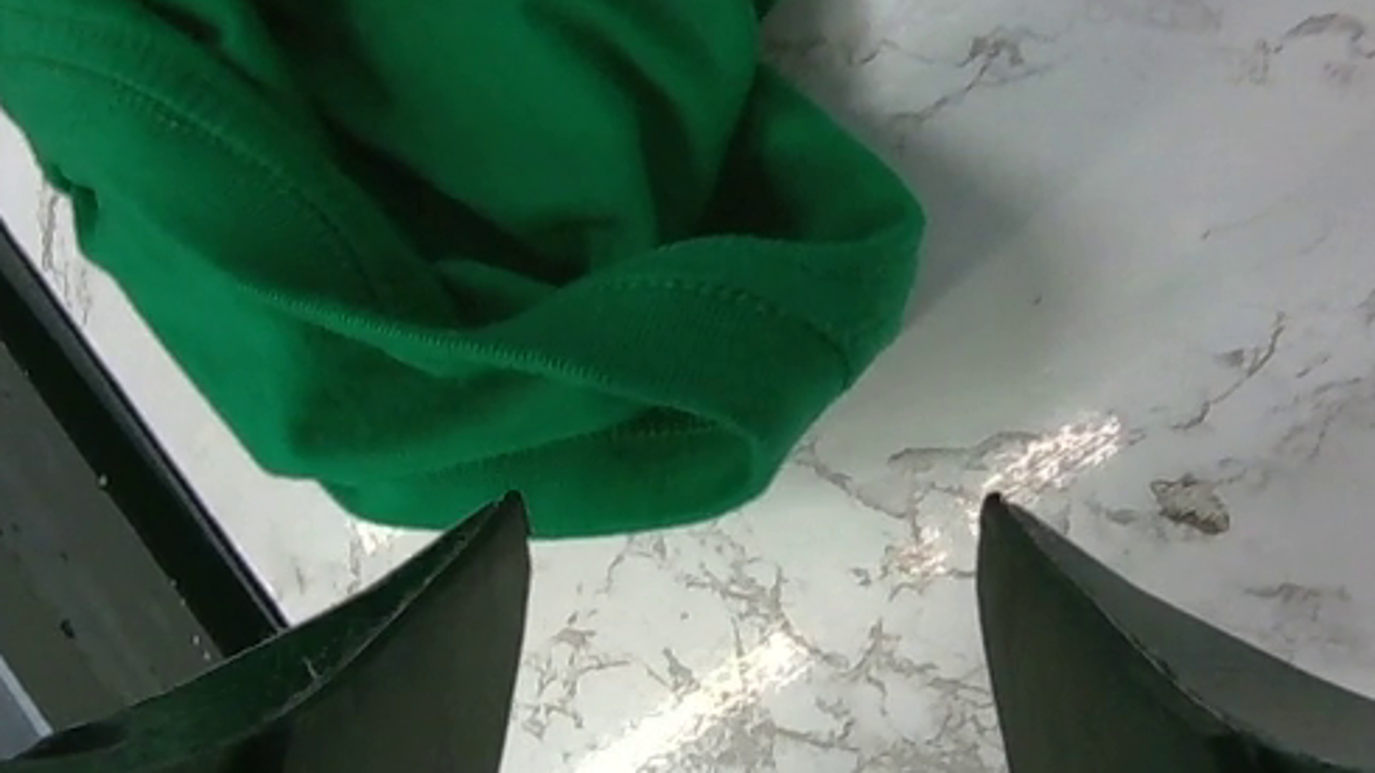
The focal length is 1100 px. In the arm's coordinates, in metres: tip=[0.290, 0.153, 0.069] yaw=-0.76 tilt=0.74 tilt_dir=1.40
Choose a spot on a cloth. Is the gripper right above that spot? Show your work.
Cloth: at (362, 7)
Where the gripper would land: (902, 415)
Error right in the image ≈ -0.072 m
Error up in the image ≈ 0.070 m
Image right, in the arm's axes = (cos(yaw), sin(yaw)) = (cos(-0.76), sin(-0.76)) = (0.725, -0.689)
Image up, in the arm's axes = (-sin(yaw), cos(yaw)) = (0.689, 0.725)
Move = error right * image right + error up * image up = -0.072 * (0.725, -0.689) + 0.070 * (0.689, 0.725) = (-0.004, 0.100) m
New position = tip + move = (0.290, 0.153) + (-0.004, 0.100) = (0.286, 0.253) m
Distance to move = sqrt((-0.004)^2 + 0.100^2) = 0.100 m
Lined up (within 0.02 m)? 0.100 >= 0.02, so no
